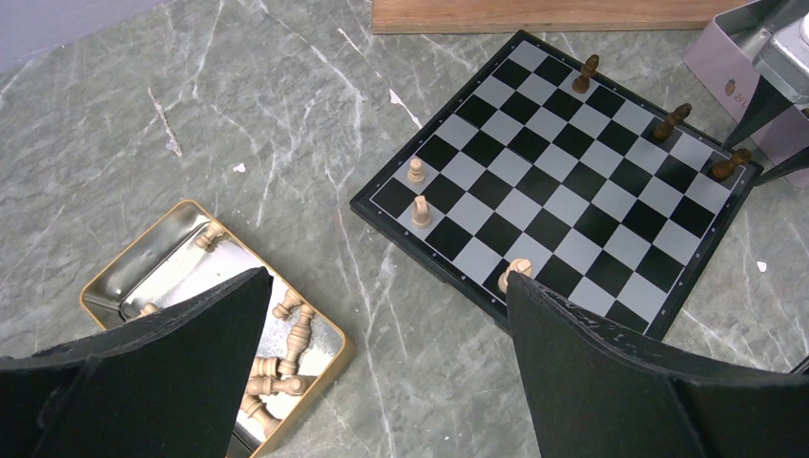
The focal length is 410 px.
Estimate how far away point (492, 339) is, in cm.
35.0
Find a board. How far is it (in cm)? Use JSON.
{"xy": [554, 188], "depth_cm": 38.4}
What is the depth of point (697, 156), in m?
0.395
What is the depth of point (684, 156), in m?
0.396
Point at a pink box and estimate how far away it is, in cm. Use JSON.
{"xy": [717, 61], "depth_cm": 42.4}
